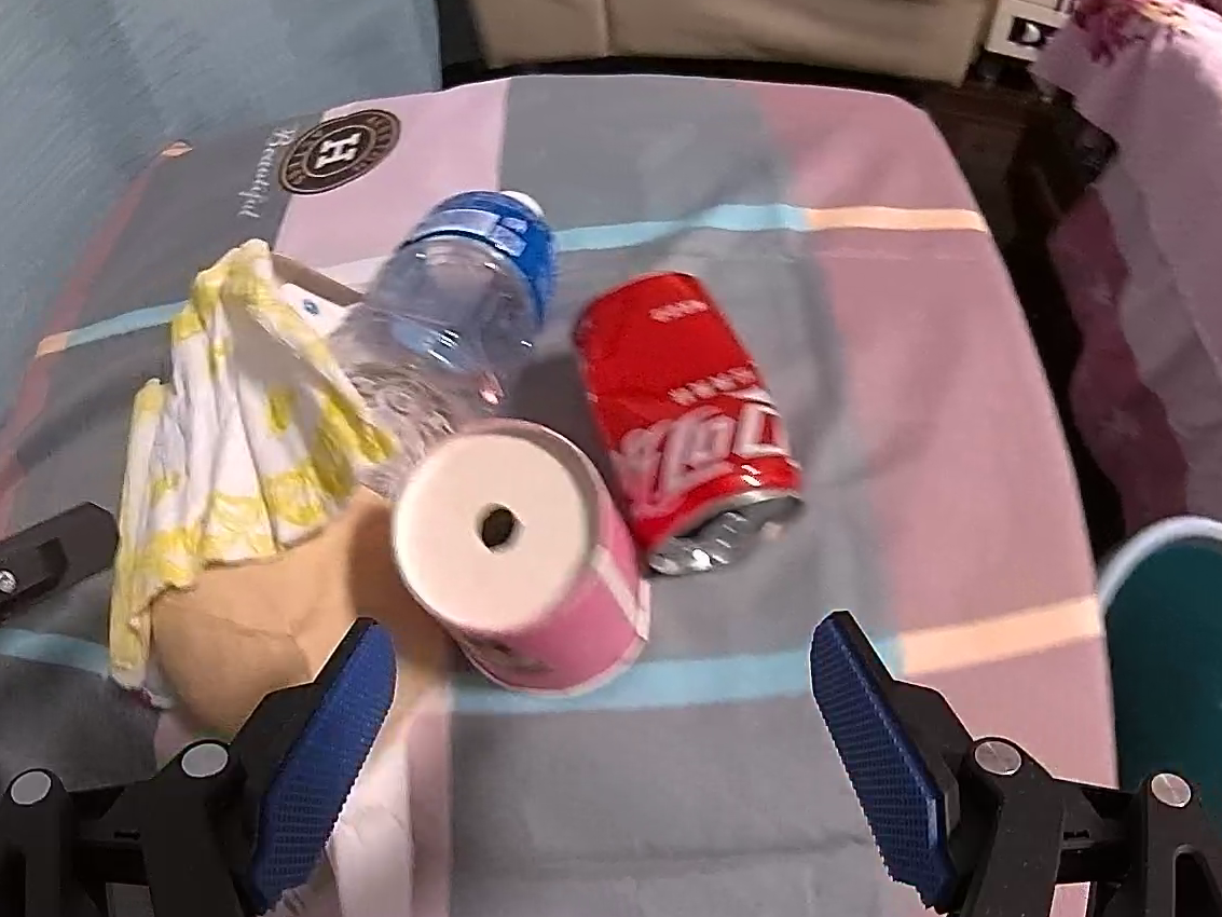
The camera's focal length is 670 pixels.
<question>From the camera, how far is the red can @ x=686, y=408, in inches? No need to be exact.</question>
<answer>8 in, roughly.</answer>
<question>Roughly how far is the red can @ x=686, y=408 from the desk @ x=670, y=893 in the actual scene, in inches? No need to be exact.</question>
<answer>About 6 in, straight-line.</answer>
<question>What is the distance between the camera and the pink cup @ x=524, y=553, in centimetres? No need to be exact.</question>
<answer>16 cm, roughly.</answer>
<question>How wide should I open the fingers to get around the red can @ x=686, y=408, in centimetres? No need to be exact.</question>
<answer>roughly 6 cm</answer>
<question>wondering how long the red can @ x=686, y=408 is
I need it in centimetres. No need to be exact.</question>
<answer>Around 10 cm, longest side.</answer>
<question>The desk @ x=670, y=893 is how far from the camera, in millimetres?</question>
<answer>Estimated at 182 mm.</answer>
